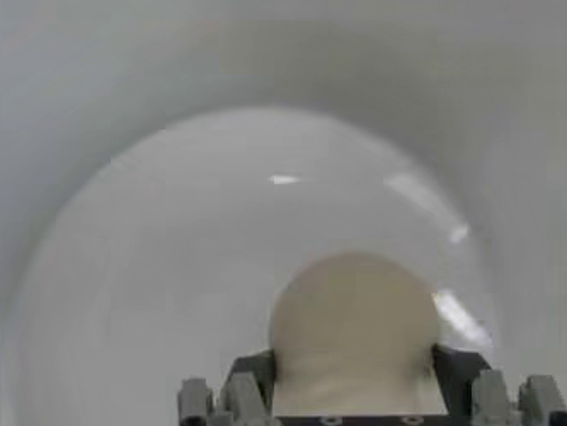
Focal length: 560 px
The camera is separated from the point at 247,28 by 38.6 cm.
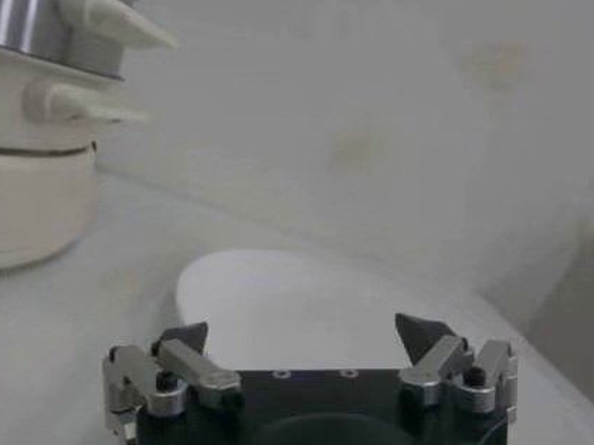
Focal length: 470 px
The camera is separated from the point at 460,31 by 66.3 cm.
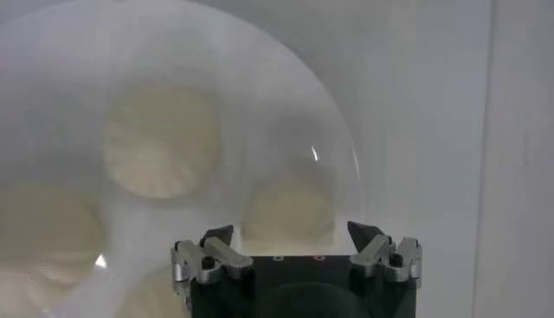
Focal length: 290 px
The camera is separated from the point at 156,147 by 21.2 cm.
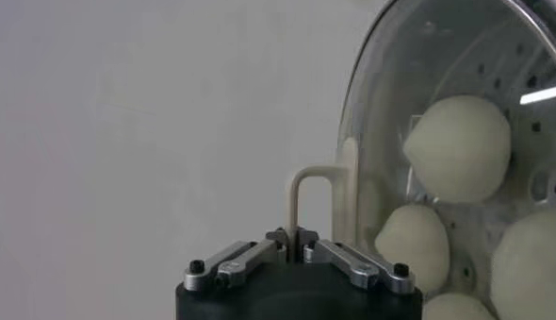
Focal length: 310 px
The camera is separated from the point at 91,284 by 50.9 cm.
